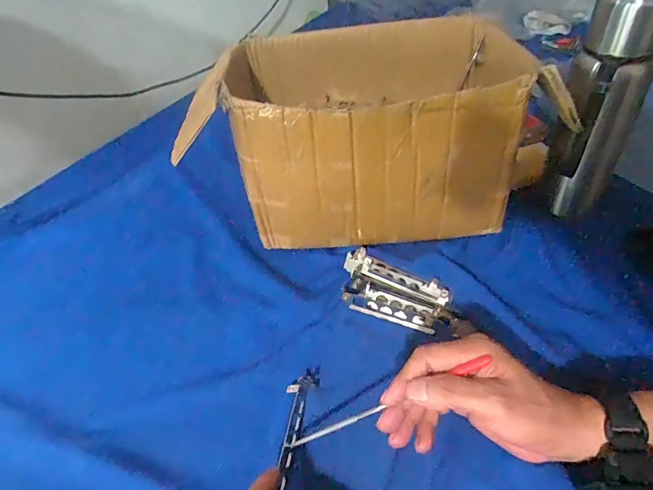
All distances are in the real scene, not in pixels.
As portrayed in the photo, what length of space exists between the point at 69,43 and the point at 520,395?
1006mm

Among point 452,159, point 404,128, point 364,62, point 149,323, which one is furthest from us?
point 364,62

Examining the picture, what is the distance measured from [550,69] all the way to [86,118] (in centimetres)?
90.6

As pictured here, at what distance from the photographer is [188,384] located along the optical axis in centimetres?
43.0

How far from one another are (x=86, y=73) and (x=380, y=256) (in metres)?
0.803

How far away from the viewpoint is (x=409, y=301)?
1.474 ft

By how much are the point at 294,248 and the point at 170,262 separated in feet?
0.519

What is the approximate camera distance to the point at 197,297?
49.8cm

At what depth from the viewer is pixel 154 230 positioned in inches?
23.85

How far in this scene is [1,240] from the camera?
628 millimetres

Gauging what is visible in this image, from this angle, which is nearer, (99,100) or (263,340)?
(263,340)

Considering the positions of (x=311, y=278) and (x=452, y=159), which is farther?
(x=311, y=278)

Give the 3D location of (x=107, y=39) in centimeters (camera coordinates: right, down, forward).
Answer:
(-45.6, -42.9, 90.5)

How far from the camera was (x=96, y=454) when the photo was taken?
0.387m

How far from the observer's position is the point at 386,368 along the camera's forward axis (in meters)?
0.417

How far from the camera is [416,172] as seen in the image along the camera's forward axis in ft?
1.443

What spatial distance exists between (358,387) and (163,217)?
1.264ft

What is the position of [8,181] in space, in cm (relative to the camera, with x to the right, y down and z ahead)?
(-65.4, -13.1, 90.0)

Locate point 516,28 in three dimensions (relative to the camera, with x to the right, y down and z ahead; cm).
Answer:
(40.9, -46.6, 92.0)

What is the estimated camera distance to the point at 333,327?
0.454 metres

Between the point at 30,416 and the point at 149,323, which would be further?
the point at 149,323

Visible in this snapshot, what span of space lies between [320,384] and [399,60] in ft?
1.394

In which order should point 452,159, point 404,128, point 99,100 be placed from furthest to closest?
point 99,100, point 452,159, point 404,128
